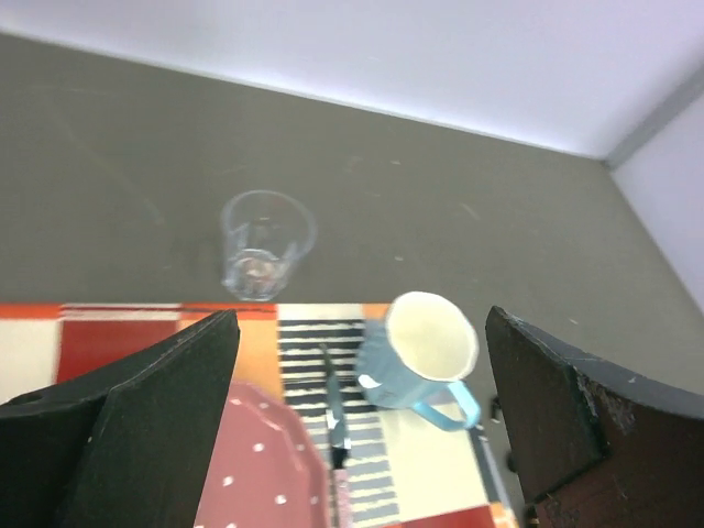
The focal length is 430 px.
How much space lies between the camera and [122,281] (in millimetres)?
405

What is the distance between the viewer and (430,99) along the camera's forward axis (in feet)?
2.498

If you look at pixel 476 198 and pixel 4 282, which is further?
pixel 476 198

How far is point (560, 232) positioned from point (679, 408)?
71.8cm

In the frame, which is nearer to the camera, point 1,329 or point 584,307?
point 1,329

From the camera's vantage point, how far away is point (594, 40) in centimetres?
72.1

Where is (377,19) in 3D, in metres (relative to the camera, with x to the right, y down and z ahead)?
(0.030, -0.360, 0.626)

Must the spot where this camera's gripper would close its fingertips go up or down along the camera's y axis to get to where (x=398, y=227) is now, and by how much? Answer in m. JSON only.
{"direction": "up", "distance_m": 0.070}

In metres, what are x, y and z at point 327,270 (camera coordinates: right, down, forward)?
(-0.035, 0.006, 0.500)

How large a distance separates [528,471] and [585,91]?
88.7 centimetres

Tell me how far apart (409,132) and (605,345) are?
0.446 metres

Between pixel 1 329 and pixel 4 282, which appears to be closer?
pixel 1 329

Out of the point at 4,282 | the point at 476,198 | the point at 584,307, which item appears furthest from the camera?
the point at 476,198

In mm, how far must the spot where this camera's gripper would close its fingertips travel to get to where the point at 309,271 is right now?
345

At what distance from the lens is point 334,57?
0.663 meters

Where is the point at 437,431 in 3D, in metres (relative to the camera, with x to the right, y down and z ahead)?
(0.080, 0.168, 0.431)

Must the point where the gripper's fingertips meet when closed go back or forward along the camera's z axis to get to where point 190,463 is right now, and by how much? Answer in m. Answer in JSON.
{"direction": "back", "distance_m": 0.038}

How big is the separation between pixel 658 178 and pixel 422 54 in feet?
1.911

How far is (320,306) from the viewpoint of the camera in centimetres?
45.4

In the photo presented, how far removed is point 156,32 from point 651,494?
706mm

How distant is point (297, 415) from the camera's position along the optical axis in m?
0.391

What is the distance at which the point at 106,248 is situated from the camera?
417 millimetres

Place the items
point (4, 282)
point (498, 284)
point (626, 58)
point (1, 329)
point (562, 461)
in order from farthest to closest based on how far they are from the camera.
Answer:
point (626, 58) > point (498, 284) > point (4, 282) > point (1, 329) > point (562, 461)

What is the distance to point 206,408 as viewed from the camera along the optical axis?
0.122m

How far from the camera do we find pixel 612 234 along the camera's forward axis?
2.563 feet

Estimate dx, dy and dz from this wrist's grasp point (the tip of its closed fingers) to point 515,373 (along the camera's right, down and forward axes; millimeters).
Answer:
(44, 12, -28)

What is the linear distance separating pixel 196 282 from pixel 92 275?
9.2cm
